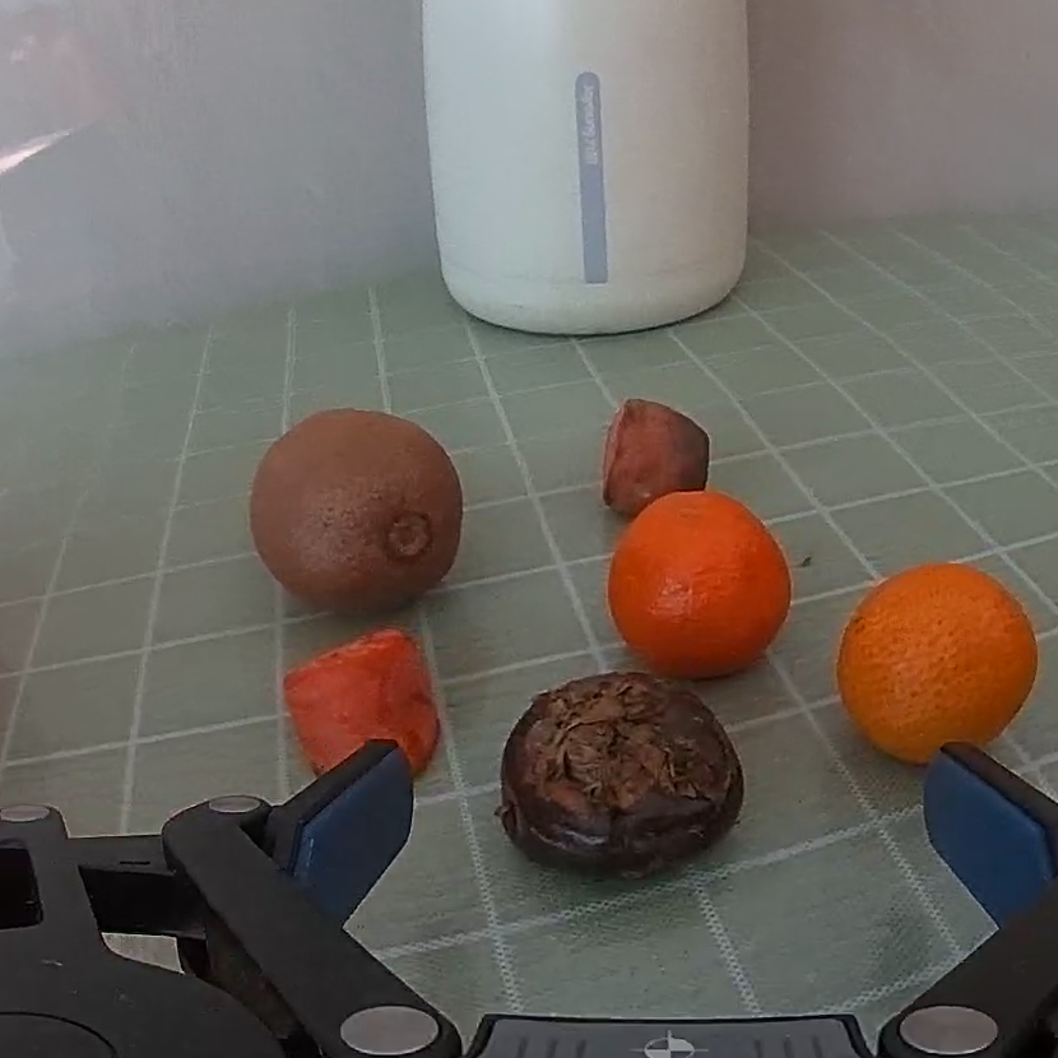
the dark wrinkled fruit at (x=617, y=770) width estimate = 1.6 inches.
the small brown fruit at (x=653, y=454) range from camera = 9.3 inches.
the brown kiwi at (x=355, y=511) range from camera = 7.7 inches.
